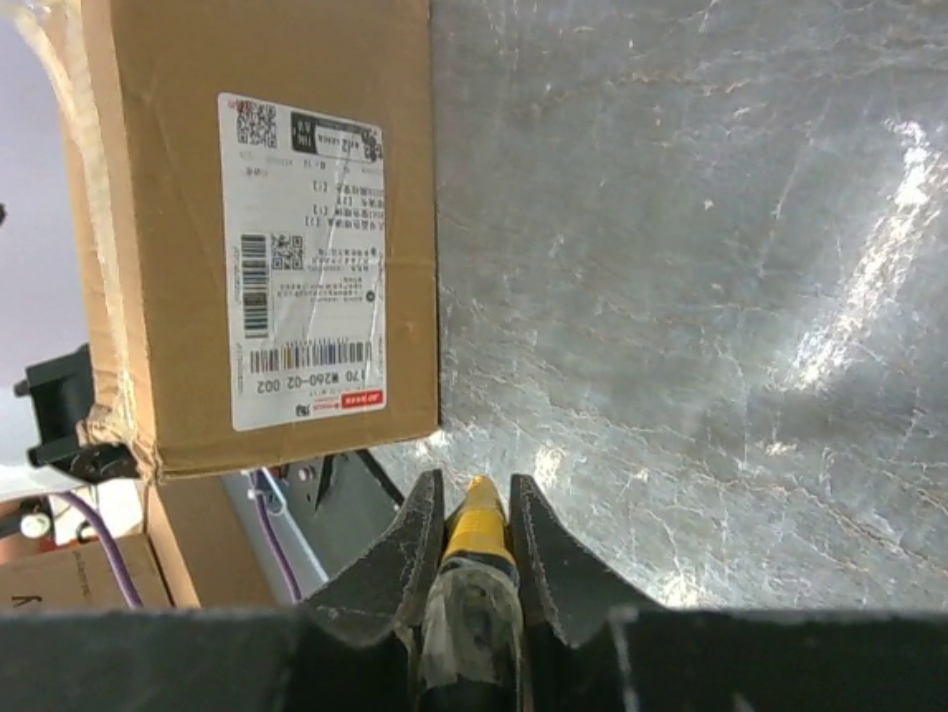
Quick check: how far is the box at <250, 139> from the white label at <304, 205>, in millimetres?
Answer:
32 millimetres
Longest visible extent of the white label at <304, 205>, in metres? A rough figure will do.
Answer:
0.13 metres
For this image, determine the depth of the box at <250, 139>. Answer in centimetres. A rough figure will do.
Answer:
25 centimetres
